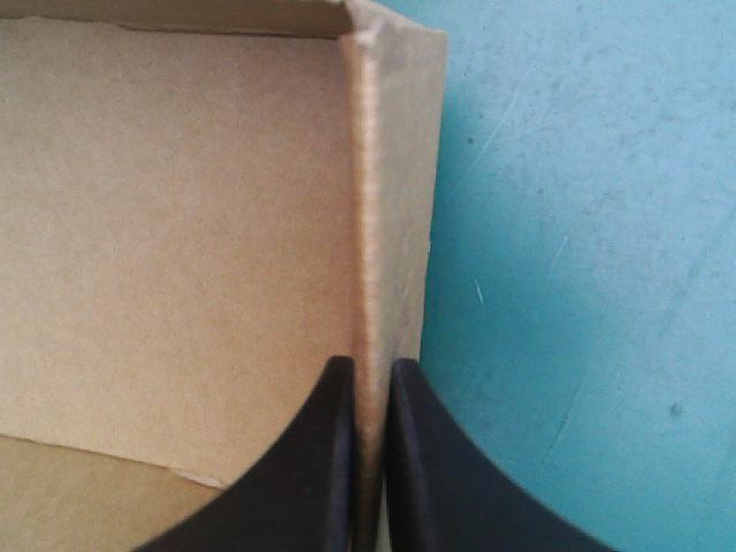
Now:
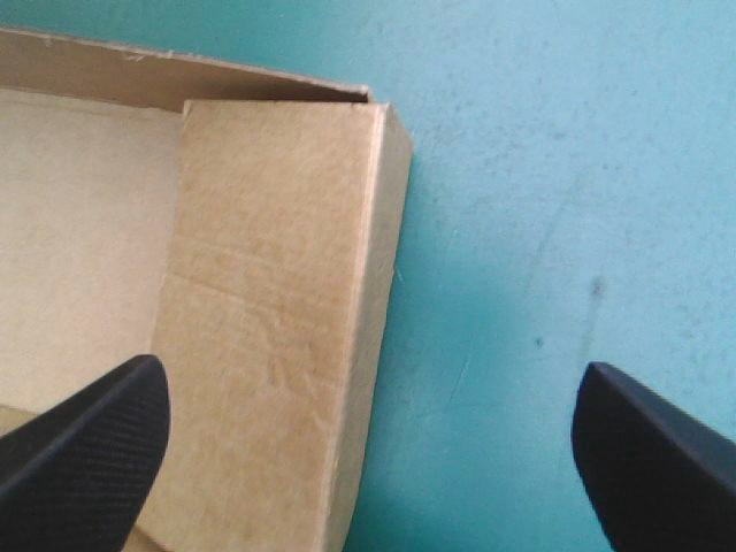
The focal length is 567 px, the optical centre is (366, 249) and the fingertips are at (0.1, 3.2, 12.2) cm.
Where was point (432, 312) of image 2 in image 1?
[521, 352]
